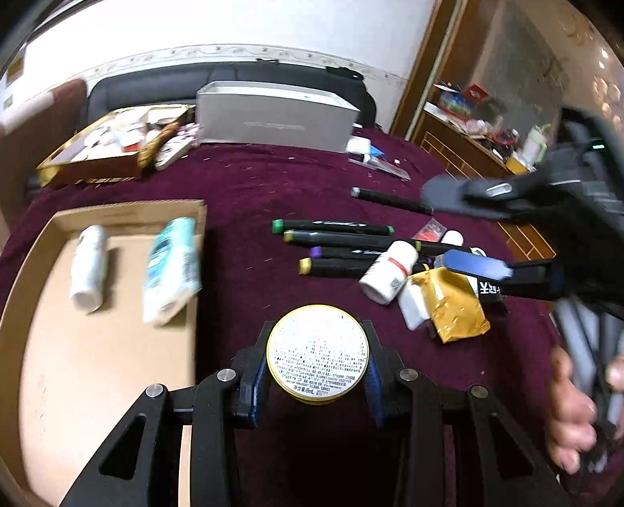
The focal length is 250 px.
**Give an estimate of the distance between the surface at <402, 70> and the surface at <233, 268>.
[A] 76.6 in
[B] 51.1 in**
A

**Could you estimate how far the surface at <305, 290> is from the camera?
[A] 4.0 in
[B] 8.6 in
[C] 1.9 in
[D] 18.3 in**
B

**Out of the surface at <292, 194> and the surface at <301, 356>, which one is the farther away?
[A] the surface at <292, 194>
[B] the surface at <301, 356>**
A

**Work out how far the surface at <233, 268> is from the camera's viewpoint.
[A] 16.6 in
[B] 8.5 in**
B

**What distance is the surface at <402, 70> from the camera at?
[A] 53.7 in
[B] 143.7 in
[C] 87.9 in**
A

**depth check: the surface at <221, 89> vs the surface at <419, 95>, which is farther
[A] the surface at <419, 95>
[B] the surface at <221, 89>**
A

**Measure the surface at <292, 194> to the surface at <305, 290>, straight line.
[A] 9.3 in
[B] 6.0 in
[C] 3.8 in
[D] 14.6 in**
B

